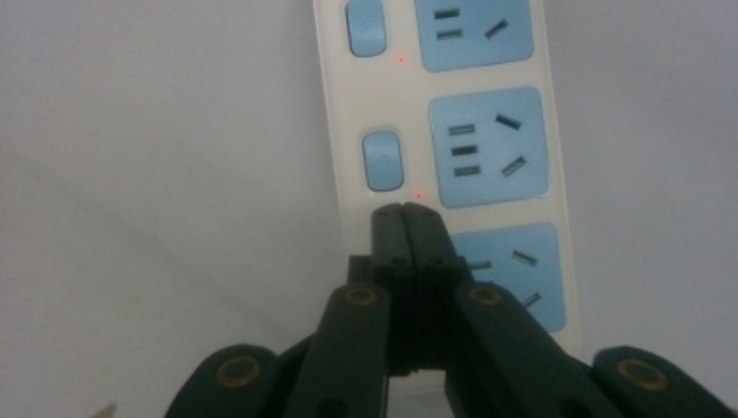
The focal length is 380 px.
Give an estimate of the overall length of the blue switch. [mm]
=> 19 mm
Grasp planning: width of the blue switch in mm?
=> 11 mm
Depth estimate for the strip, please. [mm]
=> 116 mm
